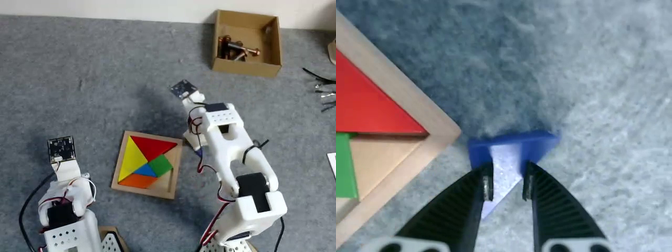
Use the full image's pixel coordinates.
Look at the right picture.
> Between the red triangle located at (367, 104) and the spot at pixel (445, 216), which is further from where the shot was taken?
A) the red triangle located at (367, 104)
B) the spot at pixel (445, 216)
A)
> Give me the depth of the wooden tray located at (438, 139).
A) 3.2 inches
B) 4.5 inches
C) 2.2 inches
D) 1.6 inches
B)
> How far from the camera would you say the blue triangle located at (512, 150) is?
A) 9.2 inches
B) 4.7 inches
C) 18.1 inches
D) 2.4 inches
B)
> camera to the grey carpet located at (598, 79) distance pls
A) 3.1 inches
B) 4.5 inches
B)
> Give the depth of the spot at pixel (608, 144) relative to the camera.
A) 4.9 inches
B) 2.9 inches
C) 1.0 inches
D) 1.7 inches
A)
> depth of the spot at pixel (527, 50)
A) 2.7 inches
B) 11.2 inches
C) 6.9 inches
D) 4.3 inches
D)
